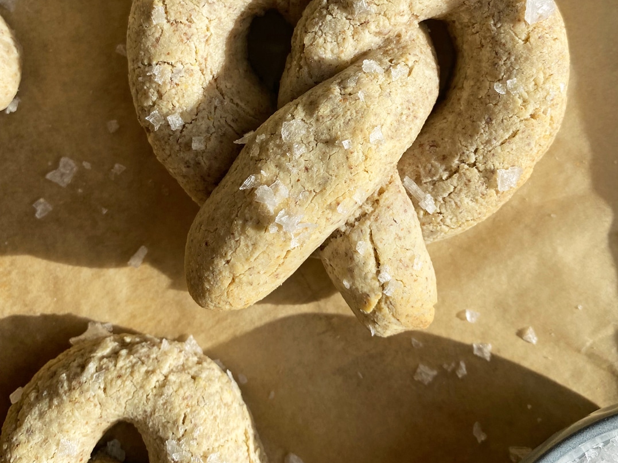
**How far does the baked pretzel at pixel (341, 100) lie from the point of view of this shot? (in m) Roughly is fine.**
About 0.19 meters.

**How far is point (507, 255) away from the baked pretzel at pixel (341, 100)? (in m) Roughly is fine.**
Roughly 0.07 meters.

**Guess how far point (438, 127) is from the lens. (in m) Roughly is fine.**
That's 0.22 meters.

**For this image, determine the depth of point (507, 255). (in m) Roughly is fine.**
0.23 meters, roughly.

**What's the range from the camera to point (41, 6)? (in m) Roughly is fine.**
Roughly 0.23 meters from the viewpoint.

